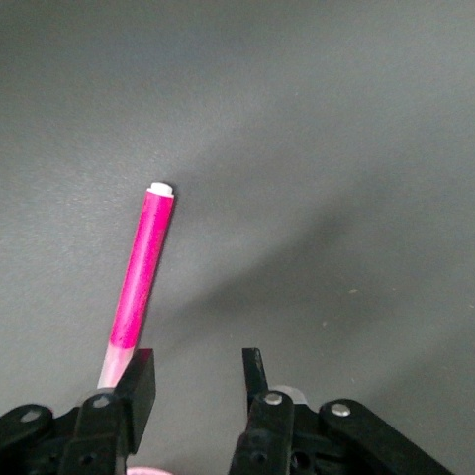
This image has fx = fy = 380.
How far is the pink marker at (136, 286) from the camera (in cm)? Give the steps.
Physical span: about 1.6 cm
Edges: (123, 283), (149, 290)
Span in the image = sqrt((149 - 123)^2 + (290 - 283)^2) = 27 px
Distance = focal length * physical span / span in the image = 380 * 1.6 / 27 = 22.5 cm
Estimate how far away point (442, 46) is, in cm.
22.0
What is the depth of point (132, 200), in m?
0.217
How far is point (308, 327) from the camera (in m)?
0.236
